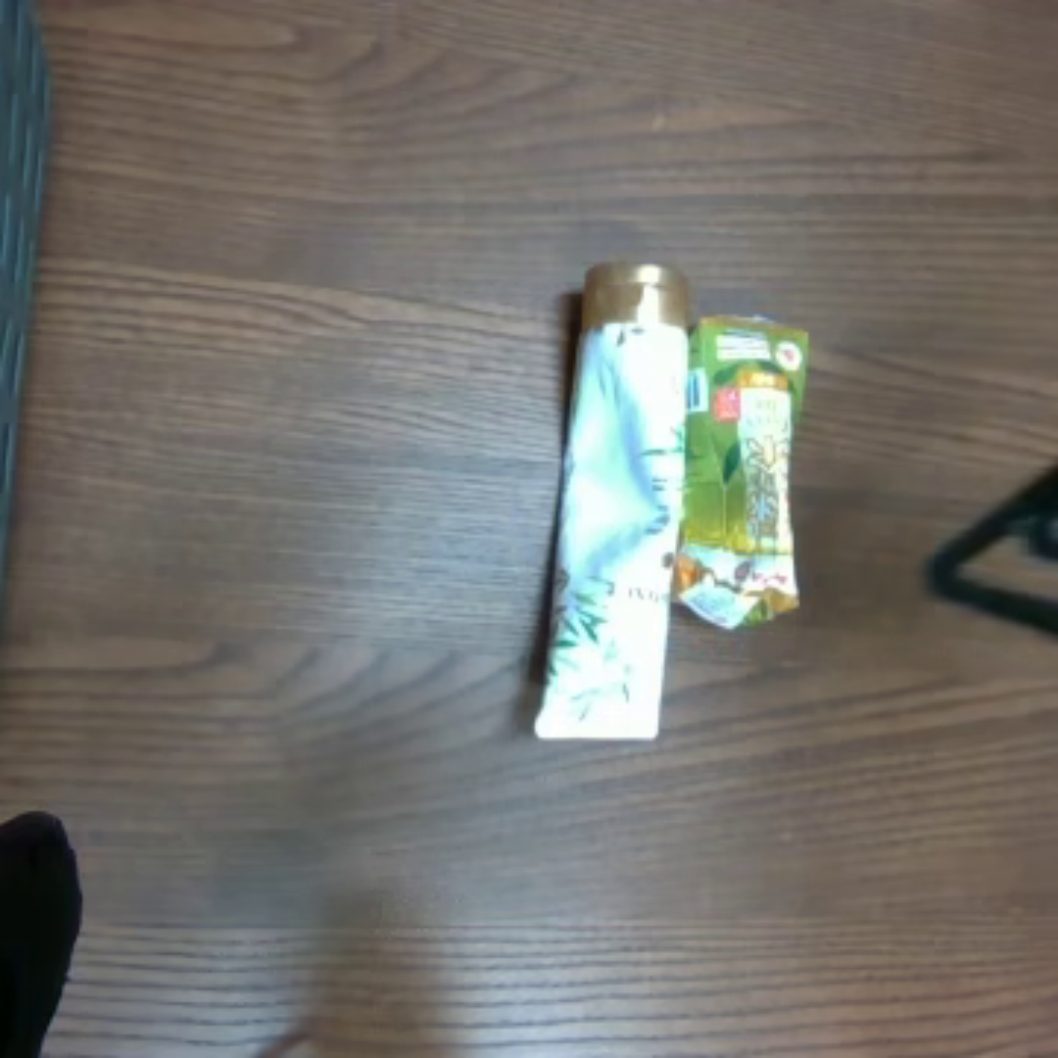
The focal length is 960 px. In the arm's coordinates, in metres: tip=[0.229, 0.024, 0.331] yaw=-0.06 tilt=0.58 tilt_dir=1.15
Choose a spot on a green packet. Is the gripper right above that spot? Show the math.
Green packet: at (739, 589)
Where the gripper would land: (385, 669)
Error right in the image ≈ 0.149 m
Error up in the image ≈ 0.036 m
Image right, in the arm's axes = (cos(yaw), sin(yaw)) = (cos(-0.06), sin(-0.06)) = (0.998, -0.060)
Image up, in the arm's axes = (-sin(yaw), cos(yaw)) = (0.060, 0.998)
Move = error right * image right + error up * image up = 0.149 * (0.998, -0.060) + 0.036 * (0.060, 0.998) = (0.151, 0.027) m
Goal = tip + move = (0.229, 0.024) + (0.151, 0.027) = (0.380, 0.051) m
Length of the move = sqrt(0.151^2 + 0.027^2) = 0.153 m
Lined up (within 0.02 m)? 0.153 >= 0.02, so no
